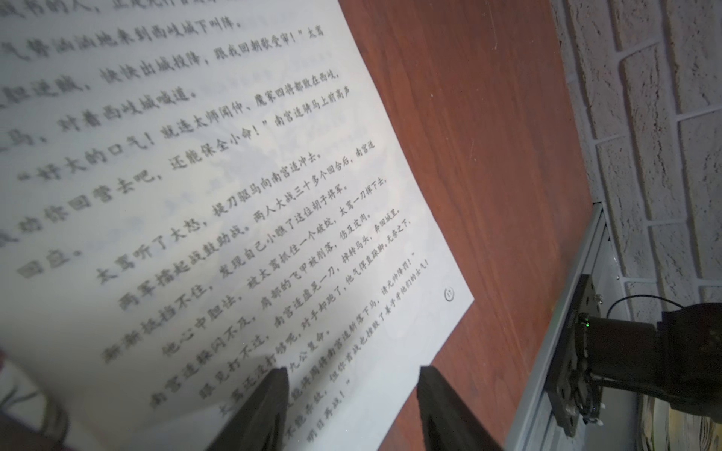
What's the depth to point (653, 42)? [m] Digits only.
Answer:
0.350
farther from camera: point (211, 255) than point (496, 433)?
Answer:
No.
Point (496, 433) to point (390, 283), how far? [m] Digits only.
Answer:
0.162
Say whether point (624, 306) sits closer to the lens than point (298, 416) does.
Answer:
No.
